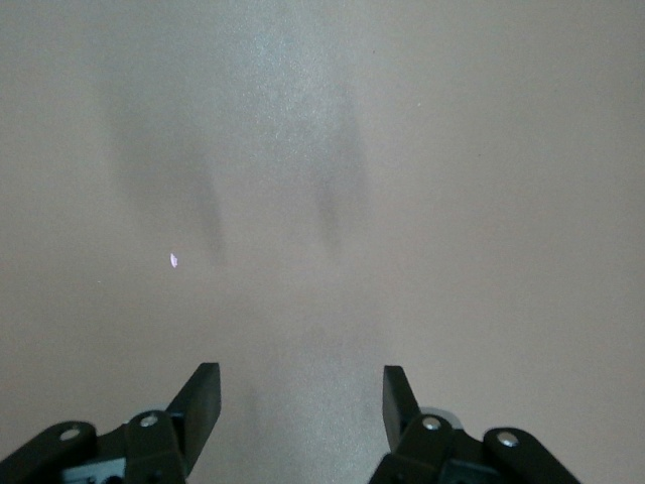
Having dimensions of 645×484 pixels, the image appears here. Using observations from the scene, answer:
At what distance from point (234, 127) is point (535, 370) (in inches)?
10.07

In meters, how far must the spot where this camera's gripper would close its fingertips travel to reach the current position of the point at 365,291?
0.100

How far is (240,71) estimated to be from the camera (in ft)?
0.779

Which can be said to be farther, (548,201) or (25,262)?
(548,201)

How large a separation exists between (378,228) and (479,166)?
0.254 feet

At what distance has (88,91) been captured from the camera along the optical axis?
231 millimetres

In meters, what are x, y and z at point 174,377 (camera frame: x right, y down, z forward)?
(-0.095, 0.083, 0.246)

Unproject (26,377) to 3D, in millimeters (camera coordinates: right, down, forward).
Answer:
(-184, 81, 239)

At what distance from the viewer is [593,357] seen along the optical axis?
268 mm

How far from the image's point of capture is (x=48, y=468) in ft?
0.299

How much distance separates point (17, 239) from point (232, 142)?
142 millimetres

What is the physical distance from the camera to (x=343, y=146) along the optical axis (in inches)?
9.66

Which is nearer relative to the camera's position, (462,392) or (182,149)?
(182,149)

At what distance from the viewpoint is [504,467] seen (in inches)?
3.71

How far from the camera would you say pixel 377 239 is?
0.251 metres

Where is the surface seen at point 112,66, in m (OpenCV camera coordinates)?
(-0.127, -0.108, 0.231)

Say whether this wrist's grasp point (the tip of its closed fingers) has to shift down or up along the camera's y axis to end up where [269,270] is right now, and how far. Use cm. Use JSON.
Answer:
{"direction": "up", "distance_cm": 4.7}

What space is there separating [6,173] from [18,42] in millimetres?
76

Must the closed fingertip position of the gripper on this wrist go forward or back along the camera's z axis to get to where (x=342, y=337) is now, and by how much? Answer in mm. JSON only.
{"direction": "forward", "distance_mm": 89}

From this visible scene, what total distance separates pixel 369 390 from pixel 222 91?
21.2 centimetres

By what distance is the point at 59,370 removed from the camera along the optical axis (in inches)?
9.44

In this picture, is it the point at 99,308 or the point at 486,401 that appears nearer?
the point at 99,308

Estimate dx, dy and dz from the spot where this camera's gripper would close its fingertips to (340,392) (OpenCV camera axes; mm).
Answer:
(20, 34, 91)

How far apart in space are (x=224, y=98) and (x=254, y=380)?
178 mm

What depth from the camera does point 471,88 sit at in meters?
0.249
